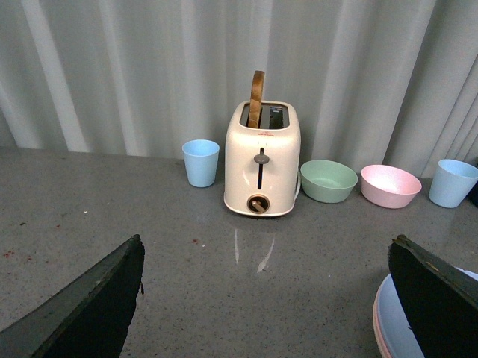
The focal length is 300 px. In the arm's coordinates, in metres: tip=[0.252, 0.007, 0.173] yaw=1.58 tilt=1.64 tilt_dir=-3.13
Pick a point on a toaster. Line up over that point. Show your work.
Toaster: at (263, 179)
Going straight down, the gripper lands: below the image
Error right in the image ≈ 0.037 m
Error up in the image ≈ 0.366 m
Image right, in the arm's axes = (cos(yaw), sin(yaw)) = (cos(1.58), sin(1.58)) = (-0.009, 1.000)
Image up, in the arm's axes = (-sin(yaw), cos(yaw)) = (-1.000, -0.009)
Move = error right * image right + error up * image up = 0.037 * (-0.009, 1.000) + 0.366 * (-1.000, -0.009) = (-0.366, 0.034) m
New position = tip + move = (0.252, 0.007) + (-0.366, 0.034) = (-0.114, 0.041) m
Distance to move = sqrt((-0.366)^2 + 0.034^2) = 0.368 m
Lined up before moving (within 0.02 m)? 0.368 >= 0.02, so no
